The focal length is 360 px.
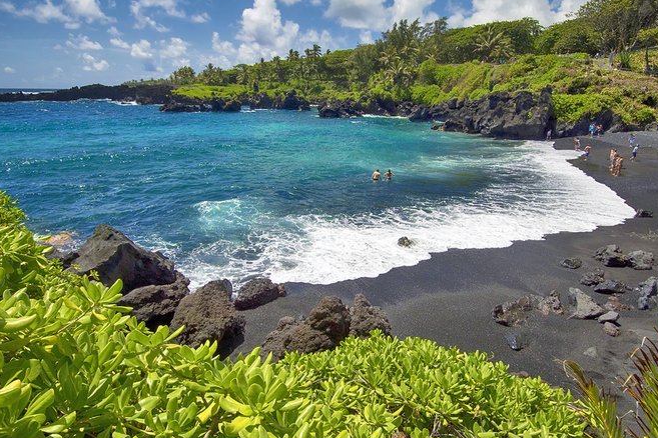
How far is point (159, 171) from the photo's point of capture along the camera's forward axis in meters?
35.3

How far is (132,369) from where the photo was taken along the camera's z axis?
2237 millimetres

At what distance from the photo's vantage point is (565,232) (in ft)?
62.9

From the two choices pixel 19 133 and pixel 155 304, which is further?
pixel 19 133

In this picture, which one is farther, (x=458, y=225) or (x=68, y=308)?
(x=458, y=225)

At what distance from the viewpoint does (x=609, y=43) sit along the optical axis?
7056cm

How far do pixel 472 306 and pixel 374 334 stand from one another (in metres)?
9.06

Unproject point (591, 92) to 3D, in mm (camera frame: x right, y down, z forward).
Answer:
(35960, -17384, 49302)

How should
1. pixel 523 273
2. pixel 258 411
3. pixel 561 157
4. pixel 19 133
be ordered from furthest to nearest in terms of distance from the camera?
pixel 19 133, pixel 561 157, pixel 523 273, pixel 258 411

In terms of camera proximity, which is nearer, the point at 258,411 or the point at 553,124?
the point at 258,411

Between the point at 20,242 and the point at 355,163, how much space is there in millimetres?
35446

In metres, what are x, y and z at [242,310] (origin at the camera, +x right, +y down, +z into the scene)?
(-3.17, 3.37, 13.46)

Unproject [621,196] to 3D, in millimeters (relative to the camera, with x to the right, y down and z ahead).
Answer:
(19862, -1545, 24582)

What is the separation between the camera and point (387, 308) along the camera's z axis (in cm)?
1328

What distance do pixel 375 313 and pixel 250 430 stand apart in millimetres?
9954

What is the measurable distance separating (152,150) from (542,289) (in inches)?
1808

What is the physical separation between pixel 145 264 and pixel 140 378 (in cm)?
1357

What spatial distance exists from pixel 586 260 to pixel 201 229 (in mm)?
19487

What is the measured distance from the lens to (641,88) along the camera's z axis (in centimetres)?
4662

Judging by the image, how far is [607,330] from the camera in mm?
11635

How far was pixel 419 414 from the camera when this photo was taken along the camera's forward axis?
3.72 metres

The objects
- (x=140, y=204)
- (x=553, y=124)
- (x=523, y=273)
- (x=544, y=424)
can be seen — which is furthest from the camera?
(x=553, y=124)

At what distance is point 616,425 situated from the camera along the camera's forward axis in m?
3.30
